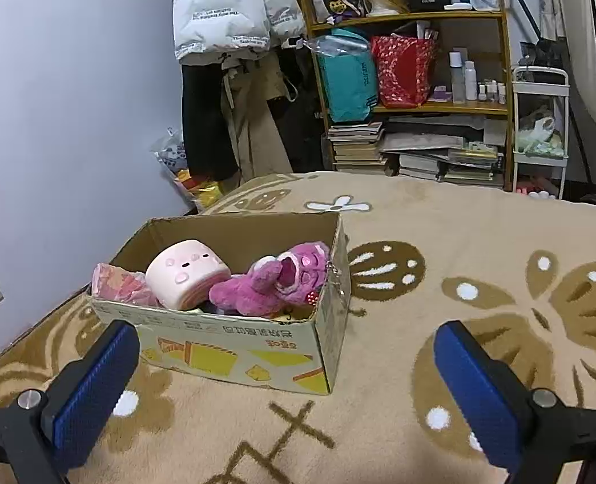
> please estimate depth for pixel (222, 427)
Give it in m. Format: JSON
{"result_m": 0.292}
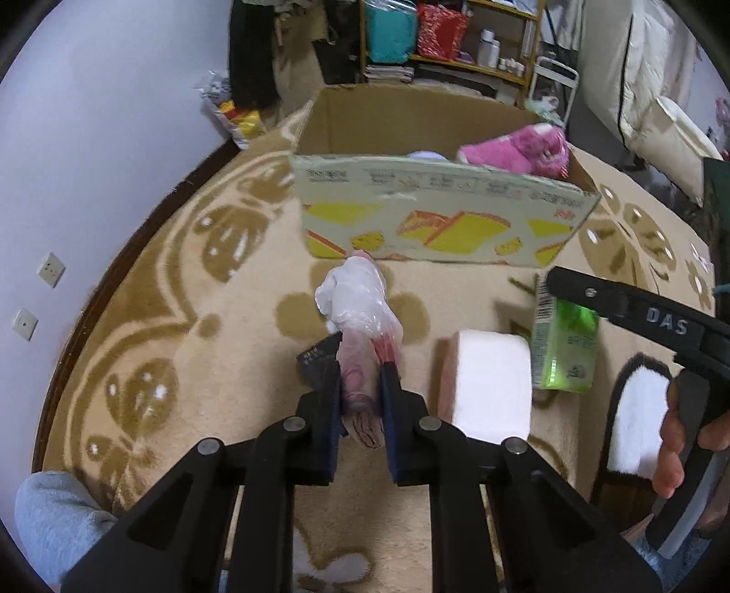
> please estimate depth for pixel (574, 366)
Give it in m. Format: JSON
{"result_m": 0.138}
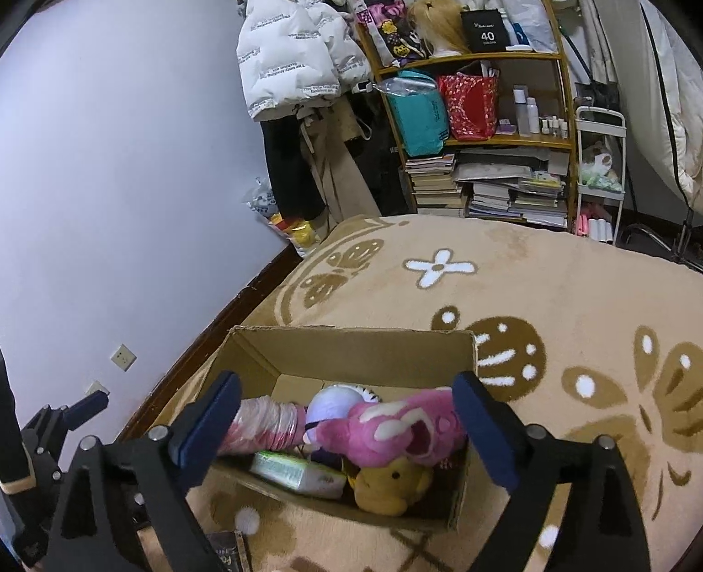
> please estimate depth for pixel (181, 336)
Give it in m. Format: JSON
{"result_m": 1.048}
